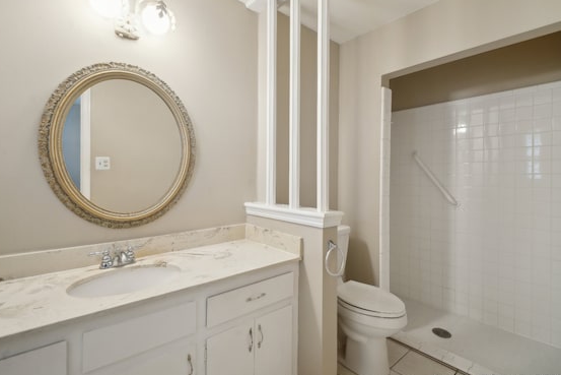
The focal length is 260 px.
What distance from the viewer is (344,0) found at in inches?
68.4

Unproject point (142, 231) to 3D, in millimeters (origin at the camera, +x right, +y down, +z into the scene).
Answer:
(-755, 235, 1469)

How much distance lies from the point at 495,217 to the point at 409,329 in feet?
4.03

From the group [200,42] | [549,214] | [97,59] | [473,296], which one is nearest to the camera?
[97,59]

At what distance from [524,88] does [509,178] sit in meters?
0.75

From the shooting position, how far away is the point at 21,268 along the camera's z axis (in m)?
1.18

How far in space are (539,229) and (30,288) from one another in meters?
3.18

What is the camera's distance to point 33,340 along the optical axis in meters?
0.83

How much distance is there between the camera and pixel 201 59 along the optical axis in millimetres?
1625

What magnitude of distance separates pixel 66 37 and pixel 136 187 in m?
0.77

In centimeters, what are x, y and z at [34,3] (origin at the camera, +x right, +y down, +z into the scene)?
(-109, -82, 117)

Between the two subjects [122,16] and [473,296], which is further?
[473,296]

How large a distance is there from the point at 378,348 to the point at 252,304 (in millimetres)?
962

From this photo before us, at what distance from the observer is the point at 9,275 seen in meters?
1.16

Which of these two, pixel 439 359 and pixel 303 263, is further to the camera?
pixel 439 359

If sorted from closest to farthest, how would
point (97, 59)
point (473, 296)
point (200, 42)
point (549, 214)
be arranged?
point (97, 59)
point (200, 42)
point (549, 214)
point (473, 296)

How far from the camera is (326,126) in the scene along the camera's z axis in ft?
4.52

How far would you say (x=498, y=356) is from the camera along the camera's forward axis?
1820 mm

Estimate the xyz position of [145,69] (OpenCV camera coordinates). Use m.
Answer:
(-0.75, -0.66, 1.44)

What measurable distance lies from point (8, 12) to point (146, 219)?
1062 mm

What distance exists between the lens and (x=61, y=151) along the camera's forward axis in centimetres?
124

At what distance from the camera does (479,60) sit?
202 centimetres
